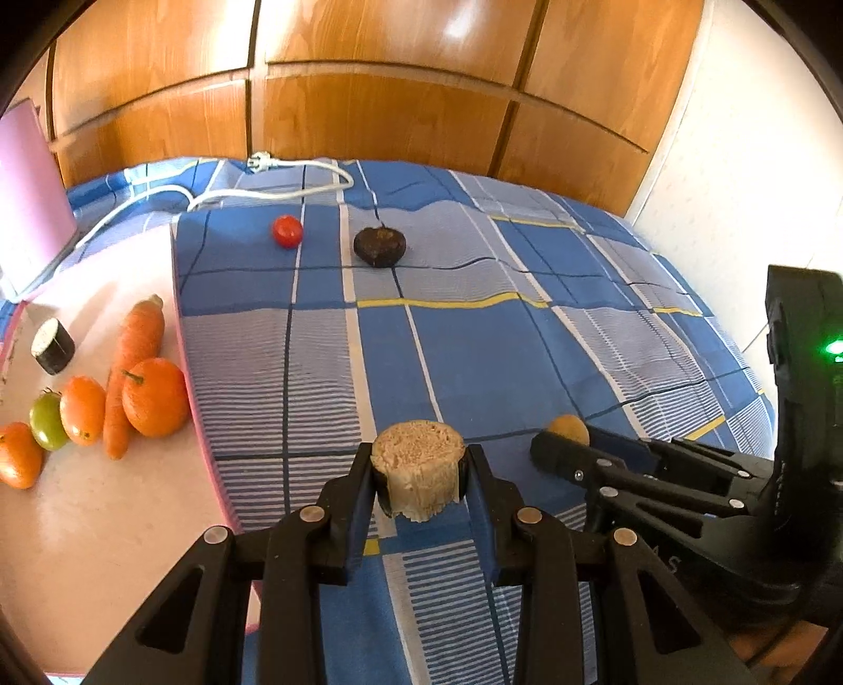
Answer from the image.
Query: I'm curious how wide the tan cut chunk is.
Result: 2.8 centimeters
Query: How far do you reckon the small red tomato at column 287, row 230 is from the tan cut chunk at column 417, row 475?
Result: 22.8 centimeters
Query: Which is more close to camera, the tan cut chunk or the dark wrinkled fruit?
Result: the tan cut chunk
